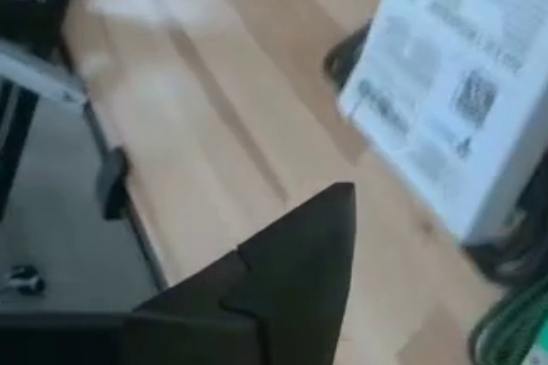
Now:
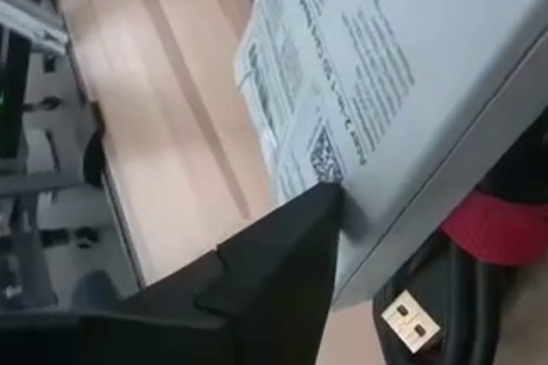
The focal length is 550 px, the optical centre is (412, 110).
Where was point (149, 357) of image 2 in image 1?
on the gripper
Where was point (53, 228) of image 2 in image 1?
out of view
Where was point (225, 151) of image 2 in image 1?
[266, 157]
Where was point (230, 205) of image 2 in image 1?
[270, 198]
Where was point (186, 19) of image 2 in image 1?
[229, 63]
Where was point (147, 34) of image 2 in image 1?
[186, 81]
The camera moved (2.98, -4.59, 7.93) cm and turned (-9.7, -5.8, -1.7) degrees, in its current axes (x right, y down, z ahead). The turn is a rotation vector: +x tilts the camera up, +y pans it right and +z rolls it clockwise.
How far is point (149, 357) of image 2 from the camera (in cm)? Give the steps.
Same point in image 1: it moves with the camera, so can't triangulate
Depth ≈ 4.2 cm
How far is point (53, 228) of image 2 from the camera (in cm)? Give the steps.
Same point in image 1: out of view, so can't triangulate
Depth ≈ 312.7 cm
